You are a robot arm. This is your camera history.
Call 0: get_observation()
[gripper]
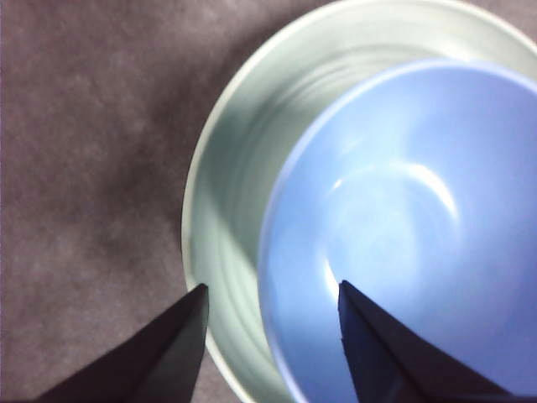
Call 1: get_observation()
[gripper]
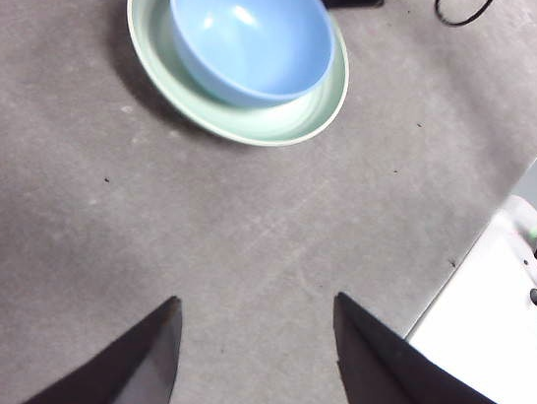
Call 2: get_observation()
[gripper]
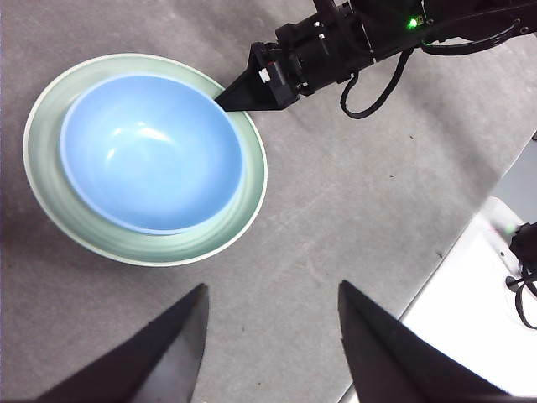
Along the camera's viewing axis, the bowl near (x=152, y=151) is 13.7 inches out.
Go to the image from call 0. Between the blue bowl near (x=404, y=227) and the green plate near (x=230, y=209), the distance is 3.3 inches.
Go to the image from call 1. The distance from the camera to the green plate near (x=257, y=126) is 16.5 inches.
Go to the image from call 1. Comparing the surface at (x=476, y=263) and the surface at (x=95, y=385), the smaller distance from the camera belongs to the surface at (x=95, y=385).
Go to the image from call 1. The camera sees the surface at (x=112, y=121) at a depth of 14.3 inches.
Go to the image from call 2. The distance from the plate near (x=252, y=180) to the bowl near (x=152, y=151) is 3.8 inches.
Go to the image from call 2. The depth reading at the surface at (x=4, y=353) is 10.1 inches.
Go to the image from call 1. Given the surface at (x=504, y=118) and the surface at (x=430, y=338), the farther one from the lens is the surface at (x=504, y=118).
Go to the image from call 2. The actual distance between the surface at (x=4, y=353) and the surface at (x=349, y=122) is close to 16.0 inches.
